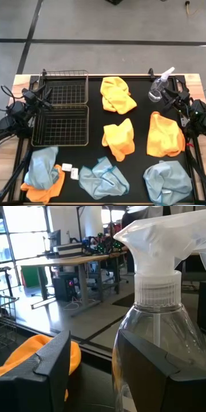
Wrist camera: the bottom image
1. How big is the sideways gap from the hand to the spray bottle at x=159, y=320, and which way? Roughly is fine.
2 inches to the right or so.
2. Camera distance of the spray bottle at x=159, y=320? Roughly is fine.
Roughly 5 inches from the viewpoint.
